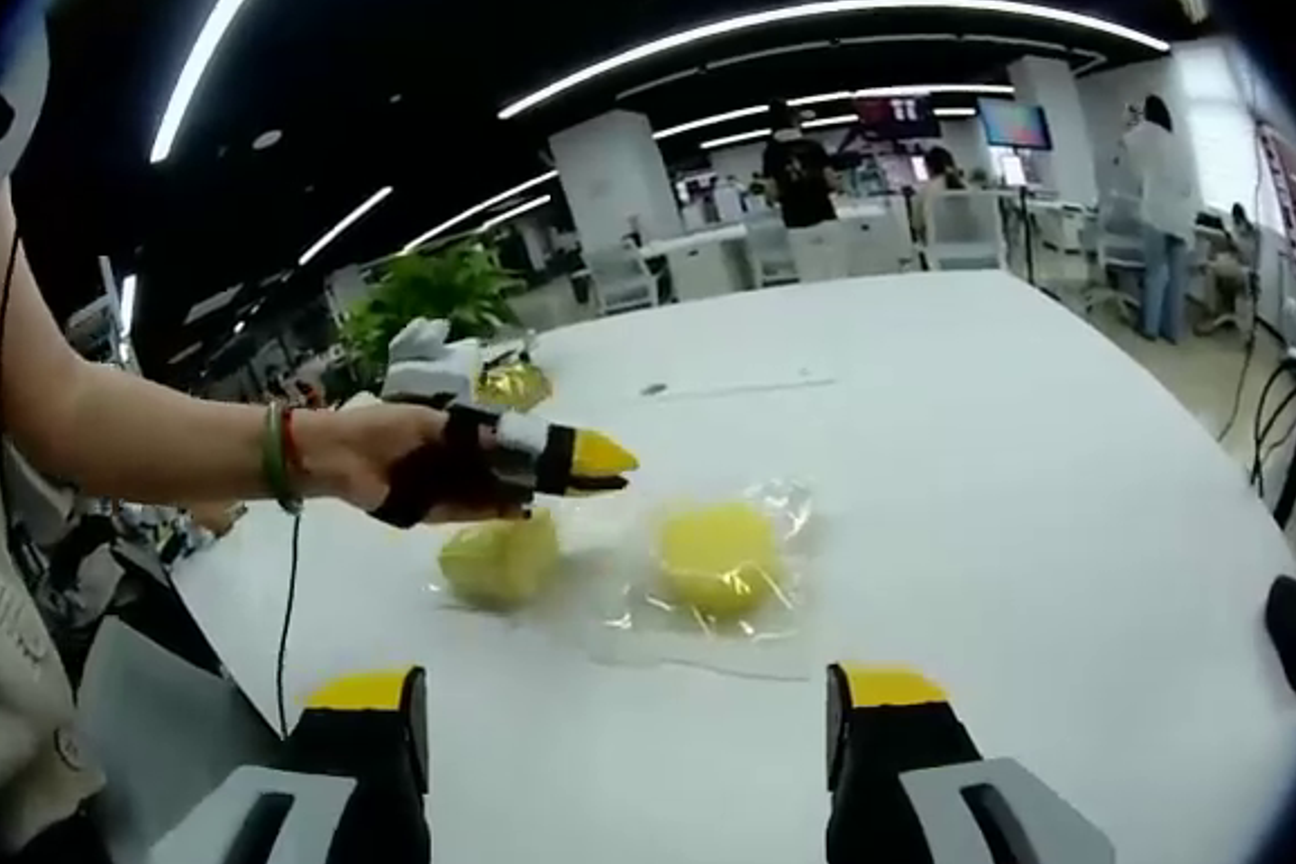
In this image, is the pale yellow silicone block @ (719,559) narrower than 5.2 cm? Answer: Nope.
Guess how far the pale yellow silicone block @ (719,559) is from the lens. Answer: 28.0 cm.
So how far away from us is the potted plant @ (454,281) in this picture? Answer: 79.6 cm.
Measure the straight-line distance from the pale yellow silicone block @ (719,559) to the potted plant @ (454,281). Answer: 75.2 cm.
